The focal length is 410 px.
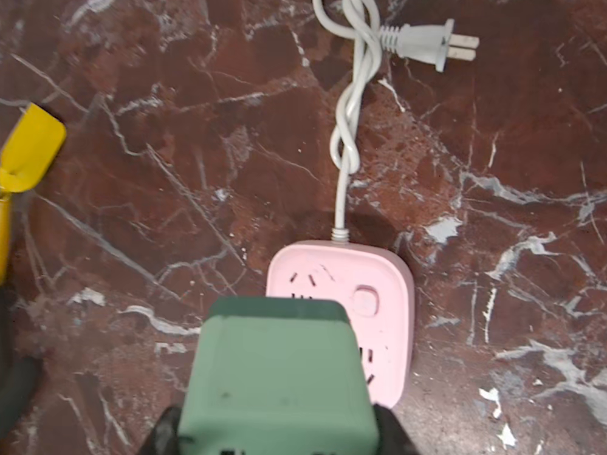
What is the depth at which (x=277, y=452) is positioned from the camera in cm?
8.4

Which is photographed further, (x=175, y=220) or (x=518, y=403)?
(x=175, y=220)

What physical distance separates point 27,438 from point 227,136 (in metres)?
0.411

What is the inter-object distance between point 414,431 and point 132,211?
289 mm

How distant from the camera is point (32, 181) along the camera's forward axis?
407 mm

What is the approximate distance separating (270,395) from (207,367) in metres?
0.016

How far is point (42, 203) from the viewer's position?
0.430 m

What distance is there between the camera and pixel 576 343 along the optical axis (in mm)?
257

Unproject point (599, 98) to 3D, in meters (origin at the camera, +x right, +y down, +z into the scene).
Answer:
(0.165, -0.069, 0.241)

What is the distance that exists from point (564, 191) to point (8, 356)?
0.553 m

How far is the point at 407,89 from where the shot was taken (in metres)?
0.278

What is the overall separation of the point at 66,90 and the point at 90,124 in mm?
49

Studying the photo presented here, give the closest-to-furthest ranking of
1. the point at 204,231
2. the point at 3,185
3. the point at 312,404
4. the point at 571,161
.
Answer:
the point at 312,404 → the point at 571,161 → the point at 204,231 → the point at 3,185

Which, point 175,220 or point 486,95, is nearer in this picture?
point 486,95

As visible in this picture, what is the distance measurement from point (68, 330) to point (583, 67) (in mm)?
487

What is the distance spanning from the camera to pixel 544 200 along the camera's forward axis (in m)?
0.256

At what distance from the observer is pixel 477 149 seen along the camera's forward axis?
26.6cm

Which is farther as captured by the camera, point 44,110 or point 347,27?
point 44,110

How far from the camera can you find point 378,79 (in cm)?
28.4

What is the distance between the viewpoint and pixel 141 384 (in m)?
0.392

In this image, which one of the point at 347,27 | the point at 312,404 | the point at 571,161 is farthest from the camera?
the point at 347,27

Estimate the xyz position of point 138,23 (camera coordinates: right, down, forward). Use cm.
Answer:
(-15.6, -17.9, 36.1)

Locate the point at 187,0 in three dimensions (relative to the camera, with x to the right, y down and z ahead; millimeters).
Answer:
(-103, -186, 338)
